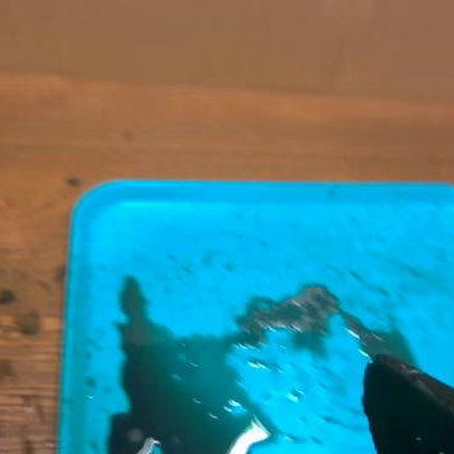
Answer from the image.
In this image, the blue plate @ (433,269) sits on the gripper's right.
The fingertips would draw level with the blue plate @ (433,269) after a forward move of twenty-three centimetres.
